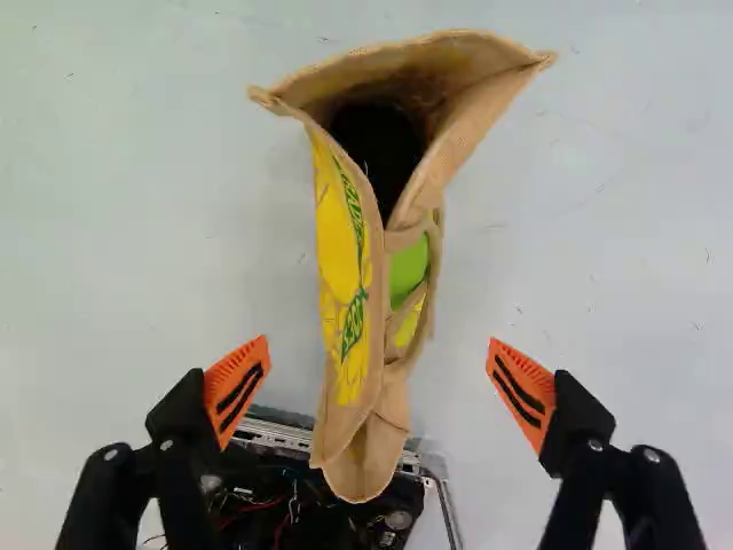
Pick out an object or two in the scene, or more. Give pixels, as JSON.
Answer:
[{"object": "bag", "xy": [352, 288]}]

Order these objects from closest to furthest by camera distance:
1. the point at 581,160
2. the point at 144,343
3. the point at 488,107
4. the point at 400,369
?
the point at 488,107 → the point at 400,369 → the point at 581,160 → the point at 144,343

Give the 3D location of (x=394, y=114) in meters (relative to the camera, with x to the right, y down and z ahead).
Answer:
(0.028, -0.281, 0.445)

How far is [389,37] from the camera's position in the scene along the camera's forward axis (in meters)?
0.434

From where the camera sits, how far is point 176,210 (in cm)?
51.0

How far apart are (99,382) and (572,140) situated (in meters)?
1.111

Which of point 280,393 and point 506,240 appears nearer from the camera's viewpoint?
point 506,240

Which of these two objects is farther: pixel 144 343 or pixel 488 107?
pixel 144 343

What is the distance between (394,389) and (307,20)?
0.563m

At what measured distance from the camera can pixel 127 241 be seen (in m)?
0.525

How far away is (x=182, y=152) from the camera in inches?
18.92

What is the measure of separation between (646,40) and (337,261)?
63.9cm

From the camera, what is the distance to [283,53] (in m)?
0.438

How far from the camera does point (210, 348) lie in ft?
1.953

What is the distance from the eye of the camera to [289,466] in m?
0.549

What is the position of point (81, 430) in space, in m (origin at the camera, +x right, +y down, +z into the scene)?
(-0.737, 0.360, 0.655)

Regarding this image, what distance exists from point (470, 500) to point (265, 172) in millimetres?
945

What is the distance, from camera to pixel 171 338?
0.587 meters
